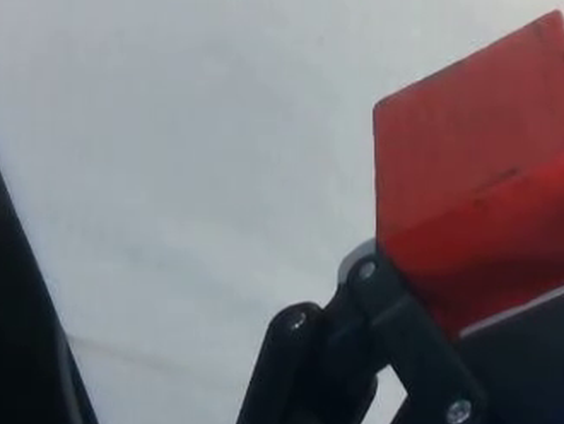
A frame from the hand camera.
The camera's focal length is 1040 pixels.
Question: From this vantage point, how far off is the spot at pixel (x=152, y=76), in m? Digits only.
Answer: 0.56

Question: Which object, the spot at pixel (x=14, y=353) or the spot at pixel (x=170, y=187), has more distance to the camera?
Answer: spot at pixel (x=14, y=353)

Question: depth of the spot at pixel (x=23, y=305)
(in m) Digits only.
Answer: 1.68

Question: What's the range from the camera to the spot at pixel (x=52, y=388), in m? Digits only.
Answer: 1.58

